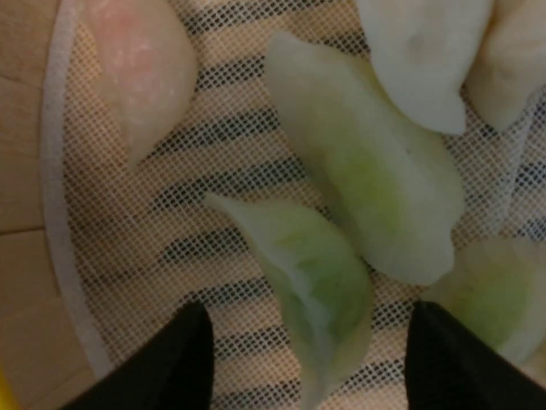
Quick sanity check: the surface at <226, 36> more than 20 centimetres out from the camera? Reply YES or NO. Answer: NO
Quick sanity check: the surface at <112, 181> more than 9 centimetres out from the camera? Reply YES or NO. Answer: YES
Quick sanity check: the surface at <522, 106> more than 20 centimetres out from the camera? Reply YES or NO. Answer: NO
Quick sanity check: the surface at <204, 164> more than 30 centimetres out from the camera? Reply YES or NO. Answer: NO
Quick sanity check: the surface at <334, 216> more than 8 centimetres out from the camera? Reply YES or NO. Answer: YES
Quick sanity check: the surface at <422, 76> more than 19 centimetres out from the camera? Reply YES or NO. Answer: NO
